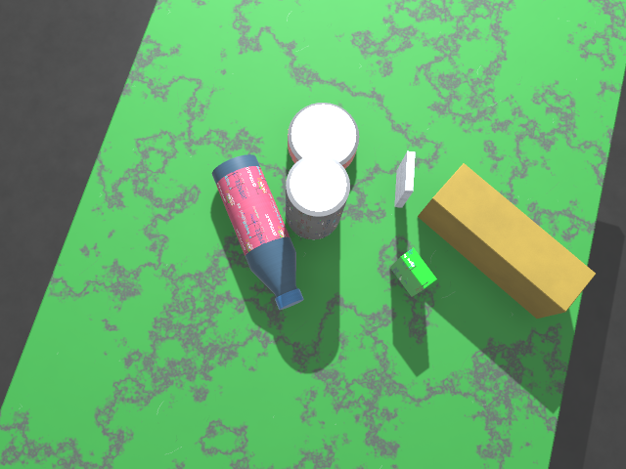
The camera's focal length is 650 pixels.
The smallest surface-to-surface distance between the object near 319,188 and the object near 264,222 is 0.6 centimeters.
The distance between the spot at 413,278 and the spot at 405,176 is 11.5 centimeters.
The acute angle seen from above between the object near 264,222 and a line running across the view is 67°.
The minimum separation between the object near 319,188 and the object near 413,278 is 7.9 centimeters.
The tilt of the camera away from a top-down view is 13°.
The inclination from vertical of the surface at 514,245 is 90°.
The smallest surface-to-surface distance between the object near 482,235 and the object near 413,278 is 5.2 centimeters.
